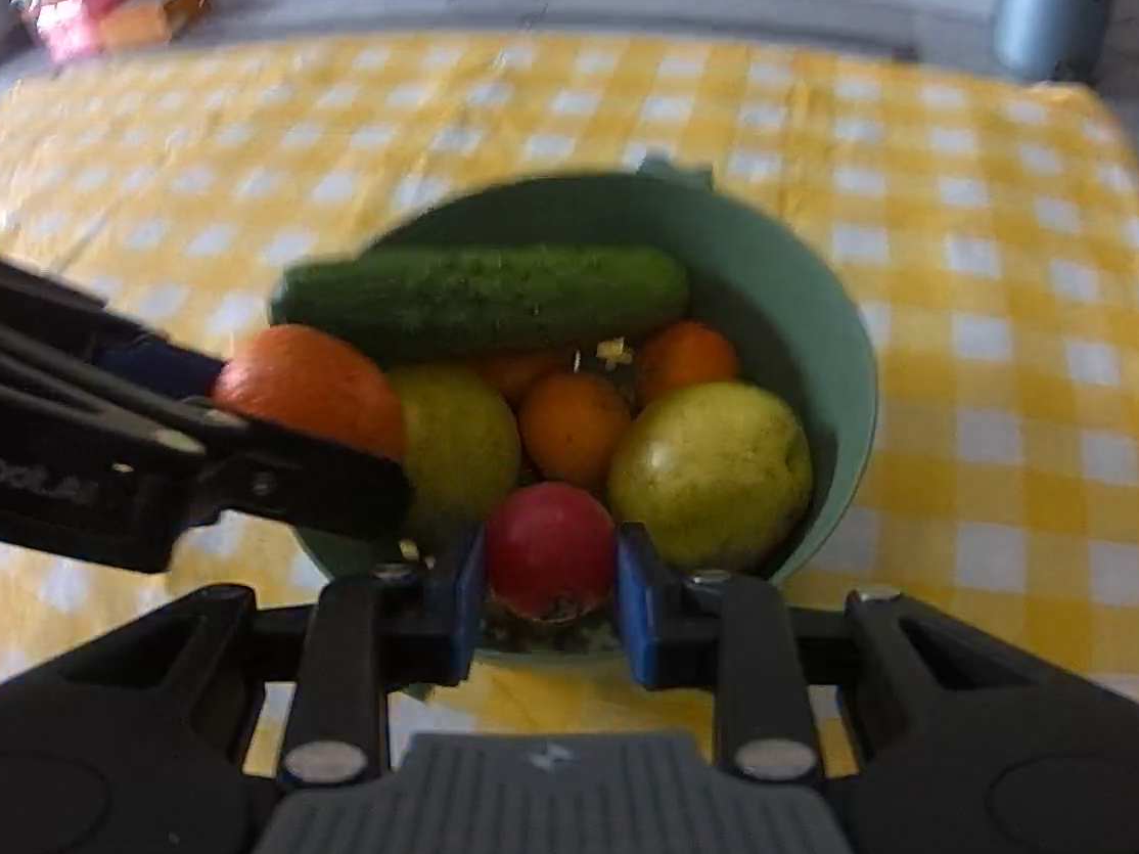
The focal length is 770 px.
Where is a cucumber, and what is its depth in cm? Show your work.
Pixel: (484, 300)
Edge pixels: (479, 359), (480, 246)
Apparent span = √((480 - 479)² + (359 - 246)²) = 113 px
Real span ≈ 3.9 cm
Distance from the camera = focal length · real span / apparent span = 770 · 3.9 / 113 = 26.6 cm
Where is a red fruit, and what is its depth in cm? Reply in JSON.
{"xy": [549, 550], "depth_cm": 13.7}
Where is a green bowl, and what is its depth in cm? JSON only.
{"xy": [821, 304], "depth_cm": 25.5}
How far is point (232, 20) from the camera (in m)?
1.835
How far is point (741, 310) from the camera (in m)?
0.294
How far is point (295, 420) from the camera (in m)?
0.151
